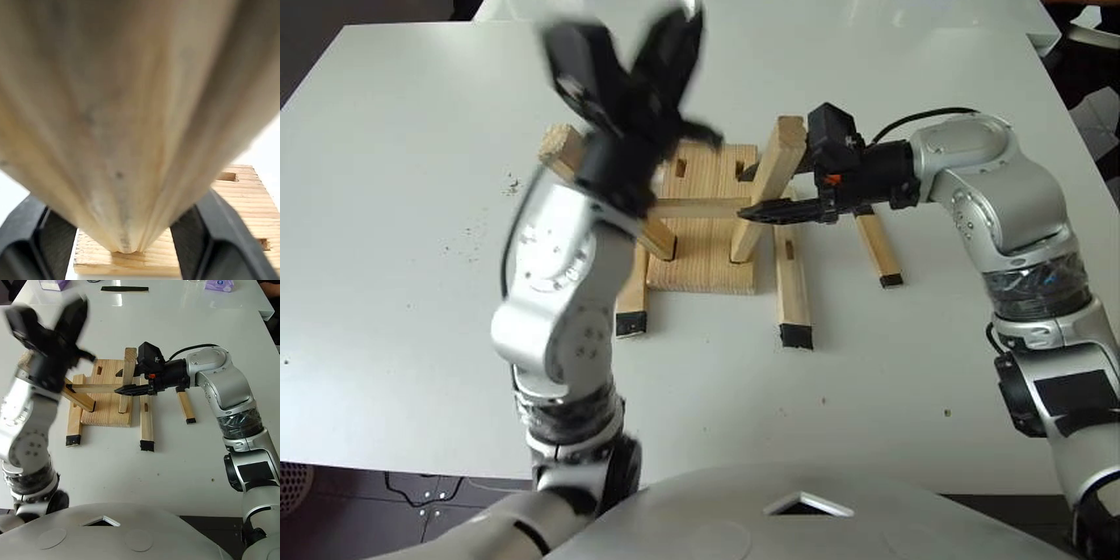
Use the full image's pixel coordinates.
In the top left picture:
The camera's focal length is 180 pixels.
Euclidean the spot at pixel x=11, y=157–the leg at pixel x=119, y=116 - 3.1 cm
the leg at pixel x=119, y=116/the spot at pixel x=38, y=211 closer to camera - The leg at pixel x=119, y=116
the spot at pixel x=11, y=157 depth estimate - 4.4 cm
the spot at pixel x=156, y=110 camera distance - 3.9 cm
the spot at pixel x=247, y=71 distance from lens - 3.8 cm
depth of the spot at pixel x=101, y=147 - 4.3 cm
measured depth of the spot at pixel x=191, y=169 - 5.2 cm
